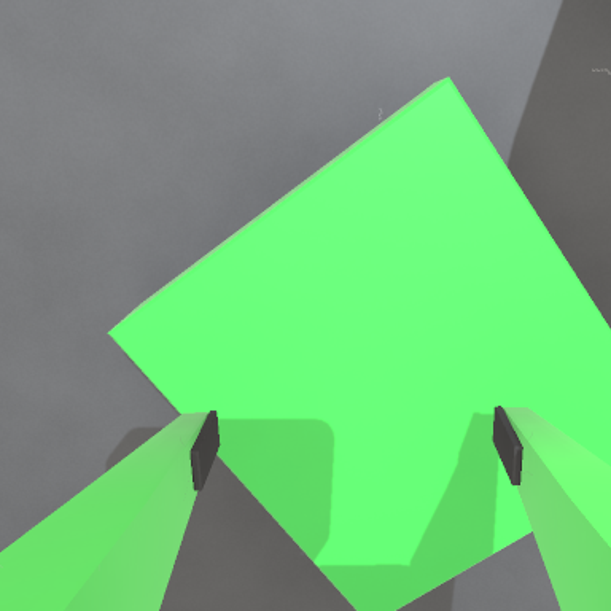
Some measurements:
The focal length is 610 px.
**How close are the fingertips to the box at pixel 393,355, distance-wise, in centimeters?**
2.0 cm.

**How close are the fingertips to the spot at pixel 24,269, distance-wise?
1: 10.4 cm 2: 24.6 cm 3: 16.0 cm**
1: 10.4 cm

**How close are the fingertips to the spot at pixel 51,268, distance-wise?
1: 17.9 cm 2: 9.7 cm**
2: 9.7 cm

**How close are the fingertips to the spot at pixel 567,303, distance-wise?
1: 9.7 cm 2: 5.8 cm**
2: 5.8 cm

